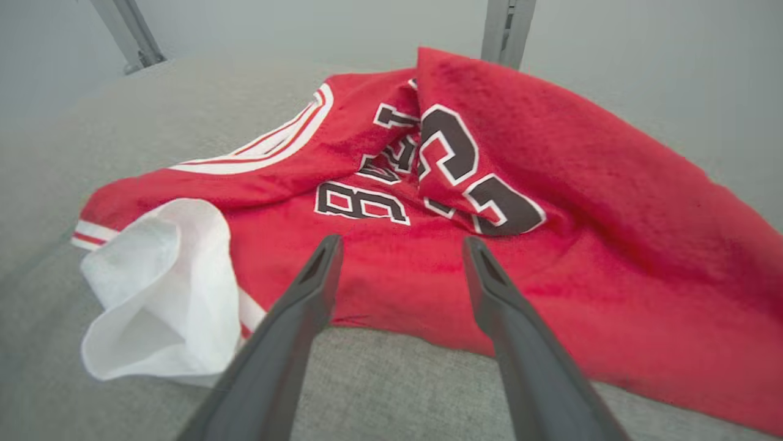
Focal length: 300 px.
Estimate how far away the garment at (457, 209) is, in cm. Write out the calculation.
Real span ≈ 14.7 cm
Endpoints: (427, 339), (491, 64)
Span in pixels = sqrt((491 - 427)^2 + (339 - 64)^2) = 282 px
Depth = focal length * real span / span in pixels = 300 * 14.7 / 282 = 15.6 cm
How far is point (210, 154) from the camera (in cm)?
25.3
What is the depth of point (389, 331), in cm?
14.8
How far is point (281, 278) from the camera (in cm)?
16.2
